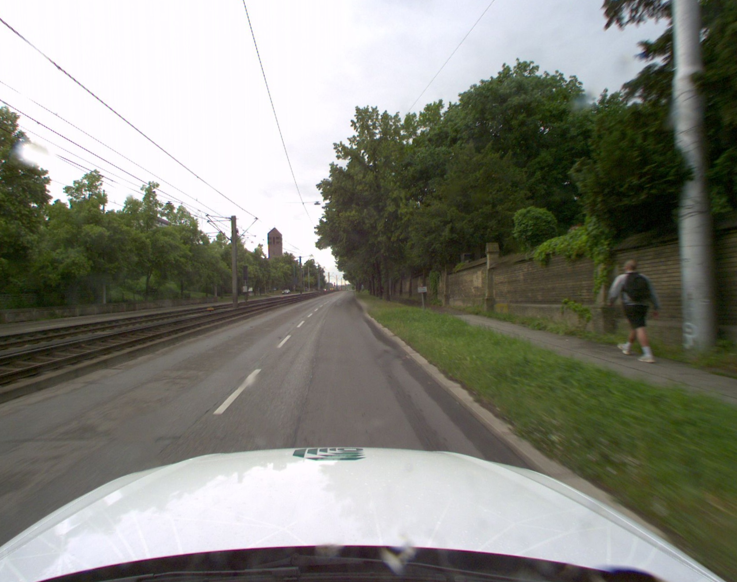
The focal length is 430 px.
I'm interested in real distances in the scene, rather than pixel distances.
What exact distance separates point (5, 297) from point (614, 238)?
135ft

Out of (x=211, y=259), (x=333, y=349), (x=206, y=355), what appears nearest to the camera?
(x=206, y=355)

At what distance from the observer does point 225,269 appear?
63680 mm

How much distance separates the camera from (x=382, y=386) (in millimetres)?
6710

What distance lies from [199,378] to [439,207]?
21.3 meters

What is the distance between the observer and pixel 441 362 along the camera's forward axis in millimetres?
7733

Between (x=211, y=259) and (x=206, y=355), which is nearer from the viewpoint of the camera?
(x=206, y=355)

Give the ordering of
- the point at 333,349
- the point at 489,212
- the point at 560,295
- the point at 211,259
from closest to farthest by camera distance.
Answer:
1. the point at 333,349
2. the point at 560,295
3. the point at 489,212
4. the point at 211,259

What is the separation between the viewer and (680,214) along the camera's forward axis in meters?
7.95

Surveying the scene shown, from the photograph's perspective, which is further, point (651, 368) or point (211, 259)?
point (211, 259)

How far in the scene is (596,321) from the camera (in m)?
10.9

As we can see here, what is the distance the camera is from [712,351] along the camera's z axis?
7479 millimetres

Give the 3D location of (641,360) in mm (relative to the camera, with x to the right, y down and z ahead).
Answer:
(4555, 1167, 7859)

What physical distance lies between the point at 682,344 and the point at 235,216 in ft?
102

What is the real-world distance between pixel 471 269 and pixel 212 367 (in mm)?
17231

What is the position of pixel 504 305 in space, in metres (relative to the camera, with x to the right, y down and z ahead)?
(5.39, 0.57, 18.12)

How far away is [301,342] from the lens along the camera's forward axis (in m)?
12.1

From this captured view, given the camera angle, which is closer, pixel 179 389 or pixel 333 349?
pixel 179 389

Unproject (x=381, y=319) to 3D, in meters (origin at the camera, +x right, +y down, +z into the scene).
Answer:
(0.43, 1.15, 17.78)

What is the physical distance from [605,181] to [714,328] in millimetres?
3043

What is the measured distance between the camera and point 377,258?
44.2 meters

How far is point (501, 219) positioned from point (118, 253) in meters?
29.8

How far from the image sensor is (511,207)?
86.8 feet
